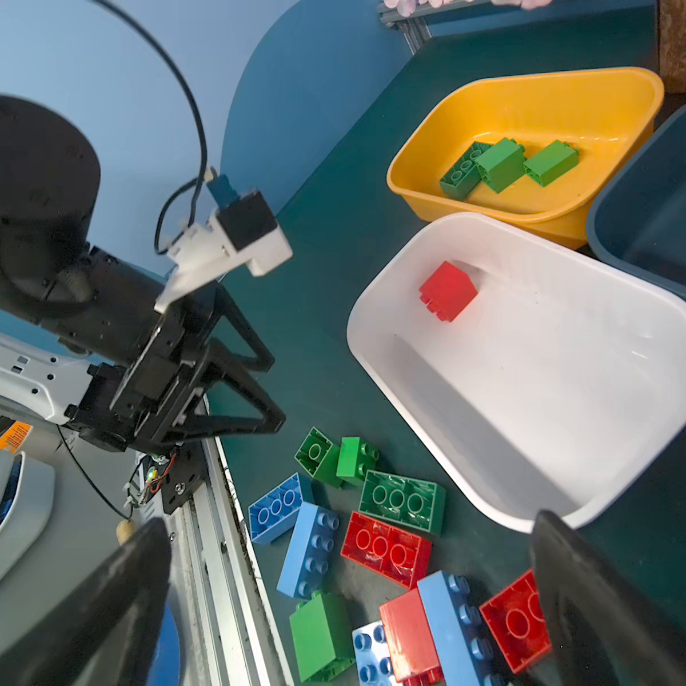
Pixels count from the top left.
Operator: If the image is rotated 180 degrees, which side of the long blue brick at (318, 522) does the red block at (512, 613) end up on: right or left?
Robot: Left
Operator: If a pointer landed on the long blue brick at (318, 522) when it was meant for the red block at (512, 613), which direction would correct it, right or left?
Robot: Right
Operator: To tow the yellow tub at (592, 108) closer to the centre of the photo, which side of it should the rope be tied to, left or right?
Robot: Left
